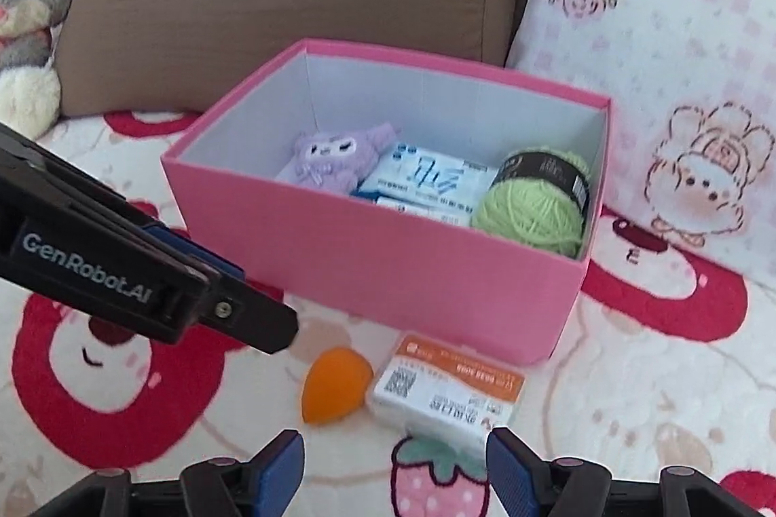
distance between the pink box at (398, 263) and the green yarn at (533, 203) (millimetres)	108
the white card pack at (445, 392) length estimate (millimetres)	81
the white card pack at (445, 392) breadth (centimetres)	6
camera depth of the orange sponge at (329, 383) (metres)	0.31
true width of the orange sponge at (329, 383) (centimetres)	4
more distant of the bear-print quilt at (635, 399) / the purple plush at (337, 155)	purple plush
